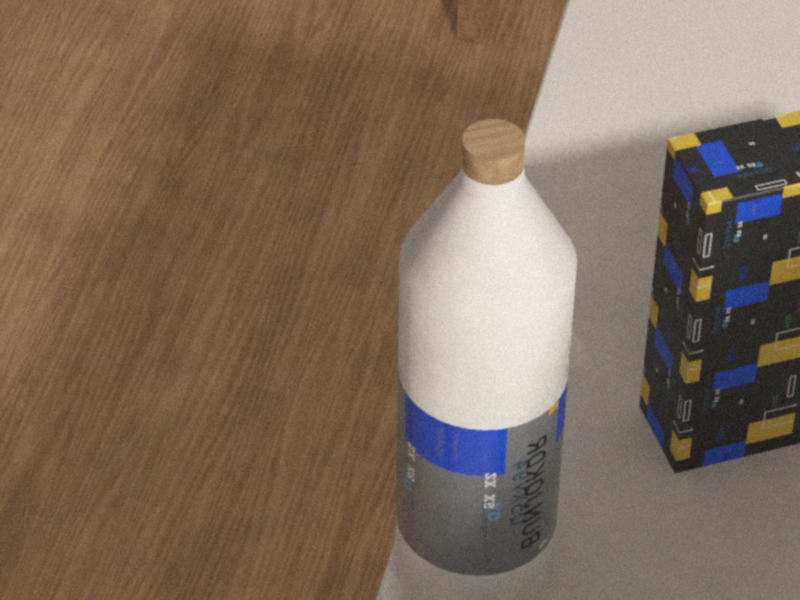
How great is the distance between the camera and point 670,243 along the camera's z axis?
4.832 feet

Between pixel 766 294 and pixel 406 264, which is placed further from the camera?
pixel 766 294

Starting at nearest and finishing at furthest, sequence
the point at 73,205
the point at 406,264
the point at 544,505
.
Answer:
the point at 406,264 → the point at 544,505 → the point at 73,205

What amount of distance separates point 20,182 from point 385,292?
0.455 meters

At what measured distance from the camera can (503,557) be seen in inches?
56.59

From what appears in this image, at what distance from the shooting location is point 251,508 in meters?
2.756

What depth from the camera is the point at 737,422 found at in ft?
5.041

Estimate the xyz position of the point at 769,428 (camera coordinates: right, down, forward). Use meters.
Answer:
(0.212, 0.074, 1.550)

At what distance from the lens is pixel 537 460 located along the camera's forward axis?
1.396m

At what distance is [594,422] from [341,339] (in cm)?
136.2

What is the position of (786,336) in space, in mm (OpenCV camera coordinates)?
(214, 20, 1498)

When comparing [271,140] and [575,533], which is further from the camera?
[271,140]

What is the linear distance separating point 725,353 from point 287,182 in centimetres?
165.5

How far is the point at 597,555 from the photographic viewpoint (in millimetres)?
1508

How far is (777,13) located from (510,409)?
0.593 meters

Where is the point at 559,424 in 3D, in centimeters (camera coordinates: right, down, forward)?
(8.3, 6.4, 139.8)

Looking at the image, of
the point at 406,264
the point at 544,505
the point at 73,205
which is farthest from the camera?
the point at 73,205

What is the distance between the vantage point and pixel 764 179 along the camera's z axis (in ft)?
4.651

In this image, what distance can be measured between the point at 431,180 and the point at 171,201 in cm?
29.9

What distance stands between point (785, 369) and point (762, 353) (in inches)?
0.94

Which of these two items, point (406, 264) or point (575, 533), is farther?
point (575, 533)

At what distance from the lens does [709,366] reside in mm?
1494

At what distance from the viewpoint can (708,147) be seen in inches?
56.50
